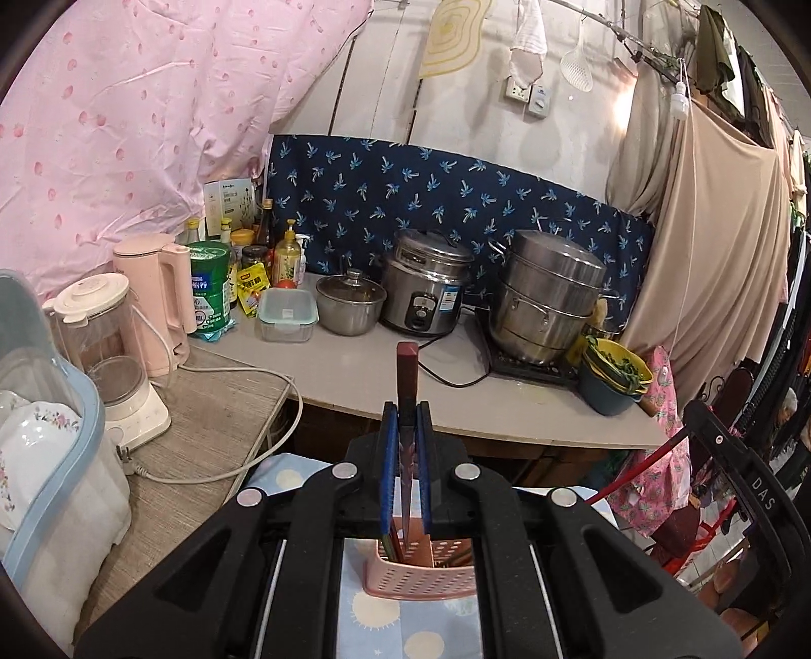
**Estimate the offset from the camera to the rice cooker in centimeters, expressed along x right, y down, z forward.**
5.0, -13.4, 77.9

